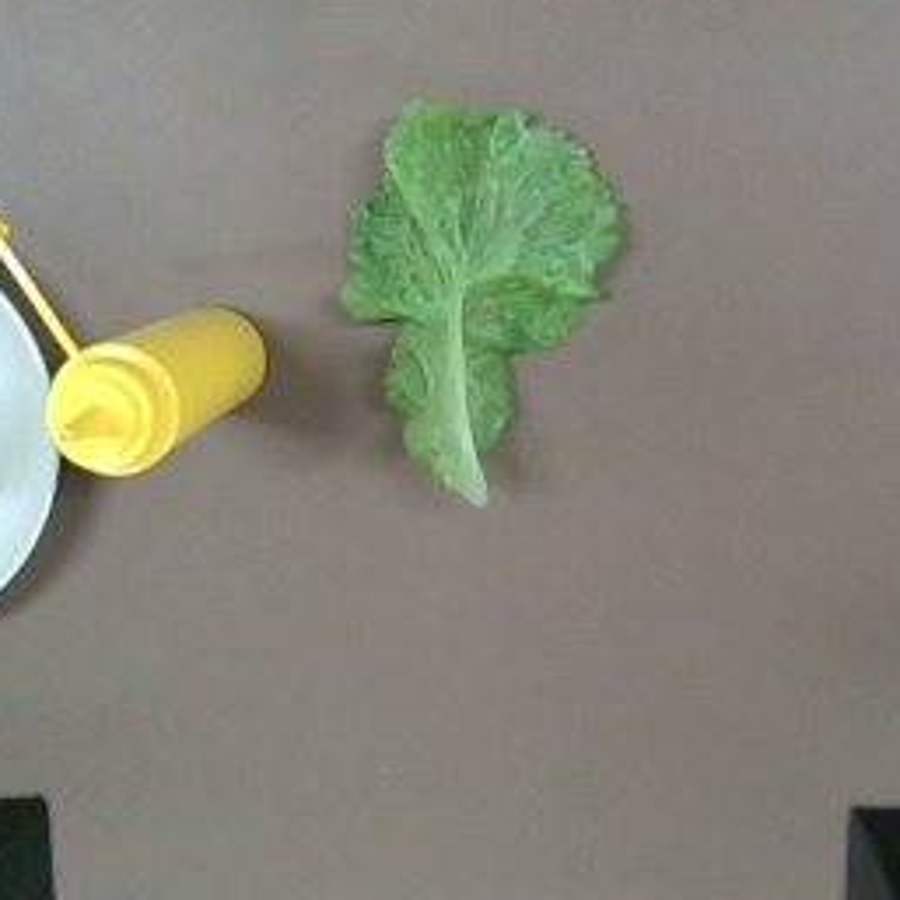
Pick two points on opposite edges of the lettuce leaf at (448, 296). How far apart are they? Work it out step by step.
True size ≈ 13.9 cm
Edge pixels: (391, 400), (544, 125)
Size in the image = sqrt((544 - 391)^2 + (400 - 125)^2) = 315 px
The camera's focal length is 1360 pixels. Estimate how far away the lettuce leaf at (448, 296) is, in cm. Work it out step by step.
Distance from the camera = focal length * true size / size in the image = 1360 * 13.9 / 315 = 60.0 cm
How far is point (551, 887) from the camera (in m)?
0.642
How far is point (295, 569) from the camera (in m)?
0.628
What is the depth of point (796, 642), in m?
0.624
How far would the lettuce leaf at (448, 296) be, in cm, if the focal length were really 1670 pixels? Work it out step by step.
Distance from the camera = focal length * true size / size in the image = 1670 * 13.9 / 315 = 73.7 cm
